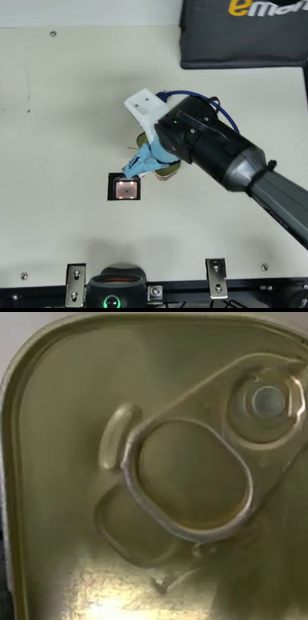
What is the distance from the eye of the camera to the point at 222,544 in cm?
8.8

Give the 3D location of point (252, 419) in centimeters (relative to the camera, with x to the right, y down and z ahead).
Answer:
(1.4, -0.7, 8.5)

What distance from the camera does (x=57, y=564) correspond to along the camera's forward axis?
91mm

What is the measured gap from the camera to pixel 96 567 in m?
0.09

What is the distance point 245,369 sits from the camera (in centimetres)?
8.5

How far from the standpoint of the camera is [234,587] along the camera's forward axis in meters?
0.09

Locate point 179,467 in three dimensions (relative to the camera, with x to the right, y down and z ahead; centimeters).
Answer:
(0.4, 0.0, 8.7)

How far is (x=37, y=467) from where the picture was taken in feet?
0.29

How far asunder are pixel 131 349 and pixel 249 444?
0.071 ft

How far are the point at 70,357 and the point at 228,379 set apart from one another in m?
0.02

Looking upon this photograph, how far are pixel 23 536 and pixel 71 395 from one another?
0.072ft

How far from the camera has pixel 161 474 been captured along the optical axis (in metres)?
0.09

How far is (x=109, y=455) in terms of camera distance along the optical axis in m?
0.09

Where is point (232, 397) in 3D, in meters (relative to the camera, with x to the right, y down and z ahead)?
(0.011, -0.010, 0.085)

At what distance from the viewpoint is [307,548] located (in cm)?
8.7
